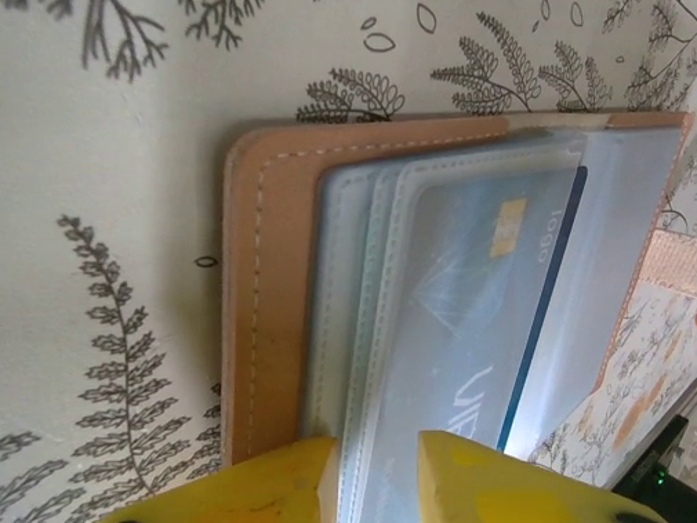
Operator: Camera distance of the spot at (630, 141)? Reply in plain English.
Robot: It's 12.7 cm away.
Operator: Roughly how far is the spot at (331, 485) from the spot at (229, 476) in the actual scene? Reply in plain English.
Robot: Roughly 2.0 cm.
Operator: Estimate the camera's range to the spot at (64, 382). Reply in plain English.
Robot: Depth: 6.5 cm.
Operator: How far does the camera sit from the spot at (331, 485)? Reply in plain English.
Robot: Looks like 8.8 cm.
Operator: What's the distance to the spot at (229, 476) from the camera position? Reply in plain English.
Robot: That's 7.6 cm.
